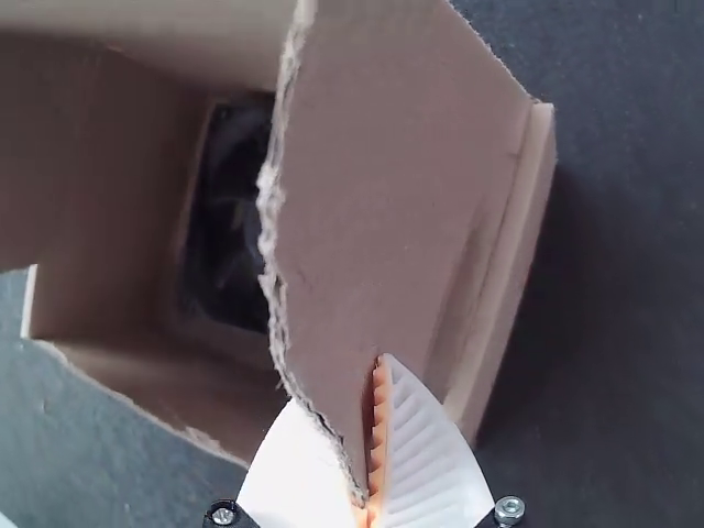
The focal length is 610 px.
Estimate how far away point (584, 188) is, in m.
0.23
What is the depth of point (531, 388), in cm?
23.3
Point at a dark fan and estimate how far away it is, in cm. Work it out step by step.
Position in the image: (224, 264)
Edge pixels: (224, 323), (229, 104)
Size in the image = sqrt((229 - 224)**2 + (323 - 104)**2) = 219 px
True size ~ 10.2 cm
Depth = focal length * true size / size in the image = 610 * 10.2 / 219 = 28.4 cm
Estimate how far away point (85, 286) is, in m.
0.24
